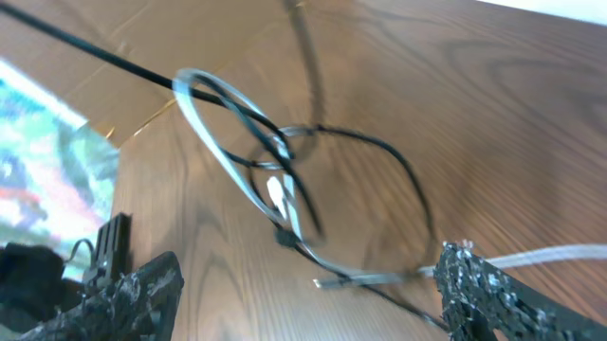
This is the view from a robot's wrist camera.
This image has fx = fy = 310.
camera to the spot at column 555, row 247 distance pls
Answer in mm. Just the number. 252
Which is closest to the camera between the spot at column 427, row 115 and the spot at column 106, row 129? spot at column 427, row 115
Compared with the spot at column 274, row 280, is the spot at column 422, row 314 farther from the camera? No
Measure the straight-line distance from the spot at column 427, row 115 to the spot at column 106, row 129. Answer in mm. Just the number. 861
